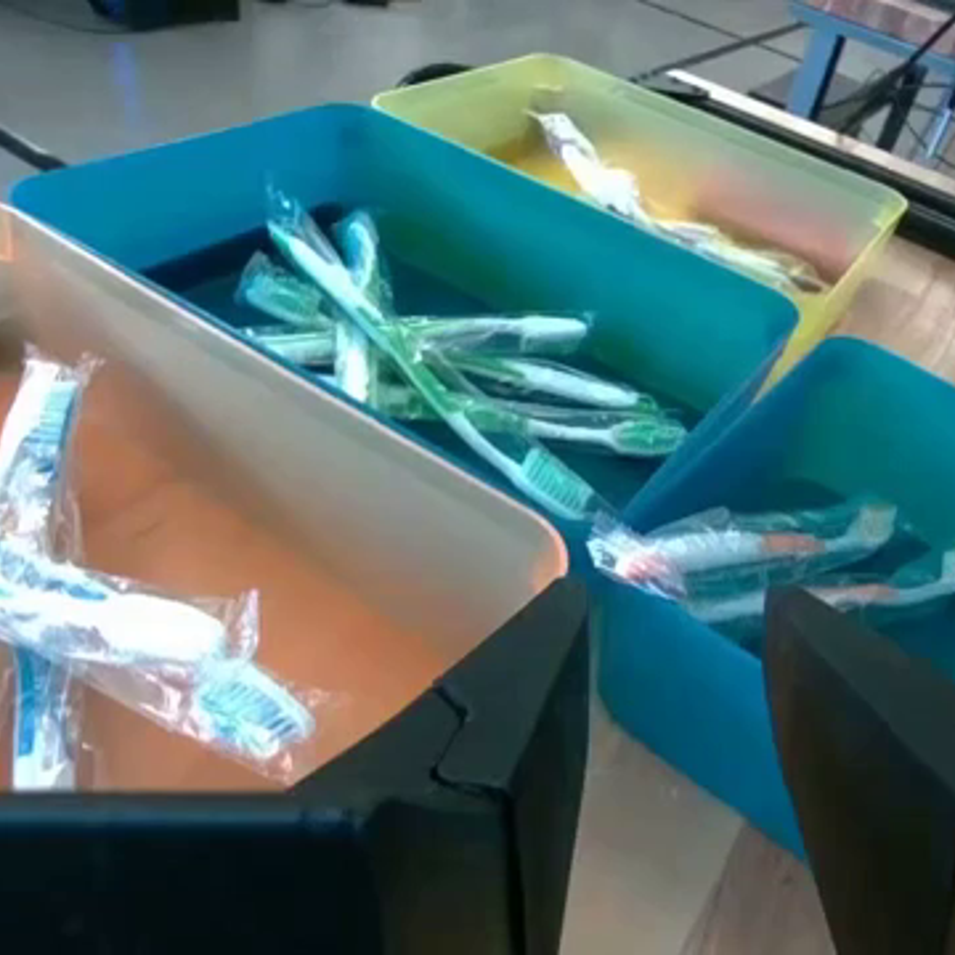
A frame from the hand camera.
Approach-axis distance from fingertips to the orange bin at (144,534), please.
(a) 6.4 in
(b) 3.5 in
(a)
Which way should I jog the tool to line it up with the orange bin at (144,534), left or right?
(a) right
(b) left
(b)
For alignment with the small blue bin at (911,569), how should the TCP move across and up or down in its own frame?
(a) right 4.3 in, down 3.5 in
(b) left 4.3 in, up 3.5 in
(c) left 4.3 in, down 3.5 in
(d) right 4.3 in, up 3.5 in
(a)
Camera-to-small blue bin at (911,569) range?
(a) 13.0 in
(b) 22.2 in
(a)
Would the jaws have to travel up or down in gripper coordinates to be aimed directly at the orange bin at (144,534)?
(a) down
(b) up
(a)
